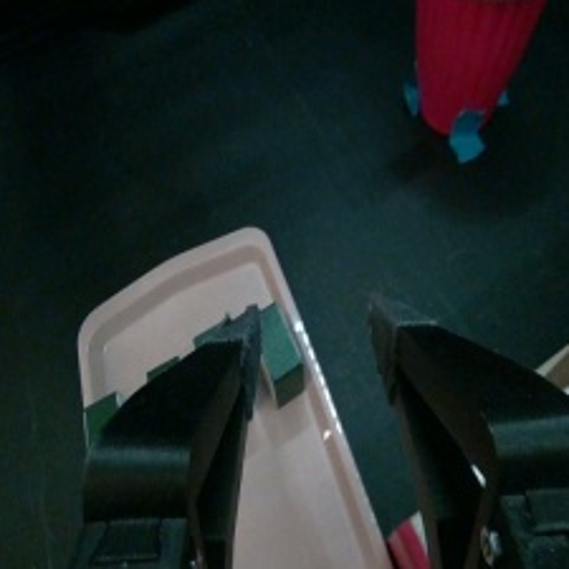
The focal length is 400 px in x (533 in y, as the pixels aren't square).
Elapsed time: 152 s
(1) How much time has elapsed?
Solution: 152 s
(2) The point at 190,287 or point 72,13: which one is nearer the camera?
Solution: I'd say the point at 190,287.
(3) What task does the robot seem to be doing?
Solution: Probably picking up or placing blocks
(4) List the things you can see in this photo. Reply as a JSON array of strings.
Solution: ["black gripper fingers", "pale pink tray", "green blocks", "red ribbed cup-like object", "blue tape", "dark tabletop", "partly visible red and white object at the lower right"]
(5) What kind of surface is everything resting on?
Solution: A dark, plain surface, likely a tabletop
